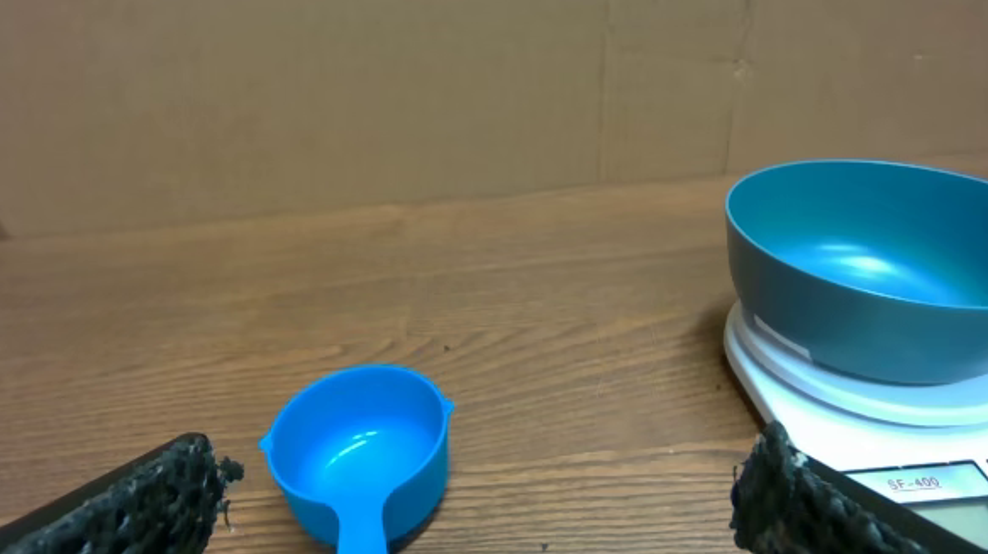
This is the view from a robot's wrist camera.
**Question:** Would the part of the scale near 926,441 be in the half of this photo touching the neighbouring image if the neighbour went on the left?
Options: no | yes
**Answer:** no

**Question:** If the display near 968,517 shifted slightly left in the frame, would the horizontal distance between the display near 968,517 and the small blue scoop near 355,444 shrink?
Options: no | yes
**Answer:** yes

**Question:** In a left-right mirrored copy of the photo, which side of the small blue scoop near 355,444 is the display near 968,517 on, right or left?
Options: right | left
**Answer:** left

